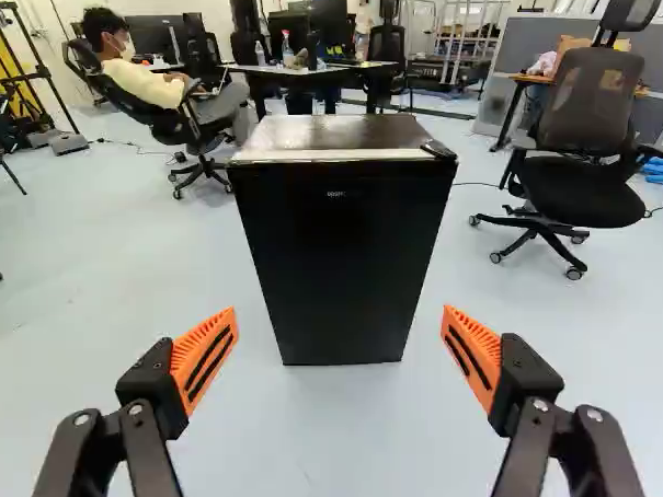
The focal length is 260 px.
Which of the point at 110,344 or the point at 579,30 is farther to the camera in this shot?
the point at 579,30

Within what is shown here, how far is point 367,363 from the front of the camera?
1004 millimetres

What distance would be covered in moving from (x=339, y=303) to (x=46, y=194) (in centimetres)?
310.3

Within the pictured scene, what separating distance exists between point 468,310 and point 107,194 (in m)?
2.90

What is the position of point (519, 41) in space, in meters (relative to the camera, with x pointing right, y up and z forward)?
(1.960, 2.160, 2.635)

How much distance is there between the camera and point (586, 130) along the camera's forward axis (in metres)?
1.21

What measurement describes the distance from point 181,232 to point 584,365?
88.13 inches

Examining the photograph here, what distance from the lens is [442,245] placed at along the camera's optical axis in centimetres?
157.4

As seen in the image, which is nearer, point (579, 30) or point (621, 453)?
point (621, 453)

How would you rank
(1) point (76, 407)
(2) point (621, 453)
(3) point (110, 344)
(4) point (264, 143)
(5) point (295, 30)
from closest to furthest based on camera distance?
1. (2) point (621, 453)
2. (4) point (264, 143)
3. (1) point (76, 407)
4. (3) point (110, 344)
5. (5) point (295, 30)

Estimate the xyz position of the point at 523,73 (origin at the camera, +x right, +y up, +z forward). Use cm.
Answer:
(200.8, 182.9, 266.1)

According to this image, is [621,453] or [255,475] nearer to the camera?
[621,453]

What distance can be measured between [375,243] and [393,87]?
3.15 metres

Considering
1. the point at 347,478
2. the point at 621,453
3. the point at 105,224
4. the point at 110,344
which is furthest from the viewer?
the point at 105,224

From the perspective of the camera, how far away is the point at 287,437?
2.678ft

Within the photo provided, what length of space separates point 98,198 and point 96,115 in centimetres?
411.1

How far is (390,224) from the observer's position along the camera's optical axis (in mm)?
609

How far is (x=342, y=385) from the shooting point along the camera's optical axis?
0.94 metres

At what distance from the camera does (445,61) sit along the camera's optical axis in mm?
4879

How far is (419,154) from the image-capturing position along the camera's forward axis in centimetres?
55.4

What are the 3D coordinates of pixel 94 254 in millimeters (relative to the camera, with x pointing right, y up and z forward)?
(-1450, -38, 1629)

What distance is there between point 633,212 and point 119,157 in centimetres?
431.8

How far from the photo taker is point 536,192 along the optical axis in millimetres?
1163
